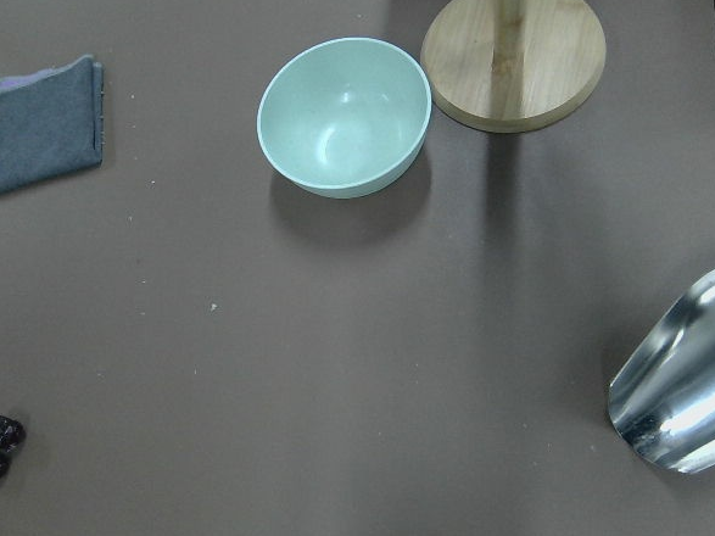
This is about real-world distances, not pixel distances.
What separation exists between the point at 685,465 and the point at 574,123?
0.256 m

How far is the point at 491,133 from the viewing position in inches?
17.76

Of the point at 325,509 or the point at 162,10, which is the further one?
the point at 162,10

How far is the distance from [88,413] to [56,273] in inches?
5.17

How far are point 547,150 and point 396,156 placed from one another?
0.118 m

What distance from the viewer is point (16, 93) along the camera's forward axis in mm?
568

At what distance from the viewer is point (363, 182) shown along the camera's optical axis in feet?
1.309

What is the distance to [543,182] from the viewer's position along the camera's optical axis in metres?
0.428

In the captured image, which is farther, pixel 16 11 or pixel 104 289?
pixel 16 11

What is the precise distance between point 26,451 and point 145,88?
338mm

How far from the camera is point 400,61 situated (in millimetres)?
432

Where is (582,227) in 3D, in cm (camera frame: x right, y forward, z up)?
(16.5, 41.0, 3.0)

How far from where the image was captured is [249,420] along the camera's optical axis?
41.7 cm

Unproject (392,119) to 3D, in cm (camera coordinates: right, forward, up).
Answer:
(2.9, 45.9, 12.1)

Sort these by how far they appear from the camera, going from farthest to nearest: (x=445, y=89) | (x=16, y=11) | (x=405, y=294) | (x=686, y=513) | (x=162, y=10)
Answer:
(x=16, y=11) > (x=162, y=10) > (x=445, y=89) > (x=405, y=294) > (x=686, y=513)

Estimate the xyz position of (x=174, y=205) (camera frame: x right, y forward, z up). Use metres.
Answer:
(-0.159, 0.495, 0.055)

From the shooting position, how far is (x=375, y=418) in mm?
397

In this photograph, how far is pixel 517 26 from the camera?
424 millimetres

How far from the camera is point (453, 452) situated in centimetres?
37.9

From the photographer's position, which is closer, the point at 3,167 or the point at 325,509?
the point at 325,509

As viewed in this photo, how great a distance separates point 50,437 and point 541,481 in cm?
36.9

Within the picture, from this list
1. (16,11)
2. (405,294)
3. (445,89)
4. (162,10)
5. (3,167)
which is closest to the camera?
(405,294)

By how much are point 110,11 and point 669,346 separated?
1.992 feet
